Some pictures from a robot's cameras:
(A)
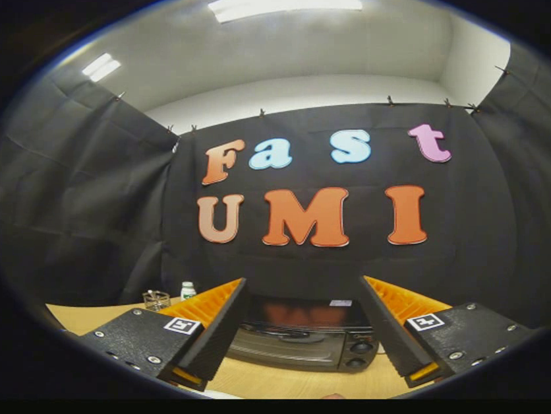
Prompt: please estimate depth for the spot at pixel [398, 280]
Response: roughly 699mm

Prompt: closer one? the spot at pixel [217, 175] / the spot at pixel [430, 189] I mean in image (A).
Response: the spot at pixel [430, 189]

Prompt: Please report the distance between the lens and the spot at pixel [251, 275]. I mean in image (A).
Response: roughly 926mm

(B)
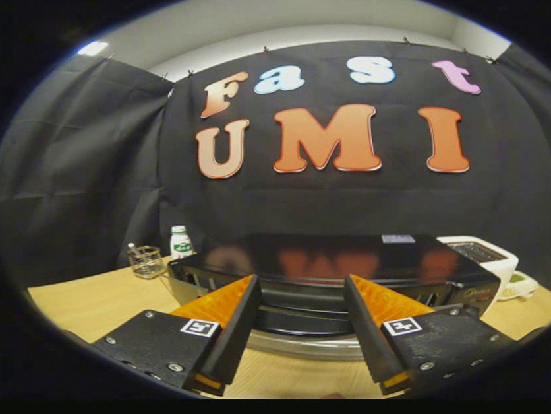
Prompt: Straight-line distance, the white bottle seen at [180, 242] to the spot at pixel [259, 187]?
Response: roughly 374mm

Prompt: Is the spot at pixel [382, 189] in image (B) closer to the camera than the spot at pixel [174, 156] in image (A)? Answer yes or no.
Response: yes

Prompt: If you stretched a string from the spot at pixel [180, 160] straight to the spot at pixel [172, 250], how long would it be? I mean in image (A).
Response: roughly 623mm

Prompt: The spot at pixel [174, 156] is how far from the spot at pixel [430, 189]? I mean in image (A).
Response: roughly 1448mm

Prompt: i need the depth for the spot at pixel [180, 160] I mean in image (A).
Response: roughly 1246mm

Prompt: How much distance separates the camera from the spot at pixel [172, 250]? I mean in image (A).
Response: roughly 1133mm

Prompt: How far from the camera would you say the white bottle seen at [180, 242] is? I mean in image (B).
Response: roughly 651mm

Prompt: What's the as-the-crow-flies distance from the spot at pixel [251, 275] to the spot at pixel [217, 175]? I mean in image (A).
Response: roughly 608mm

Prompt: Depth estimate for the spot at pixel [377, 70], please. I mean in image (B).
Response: roughly 576mm

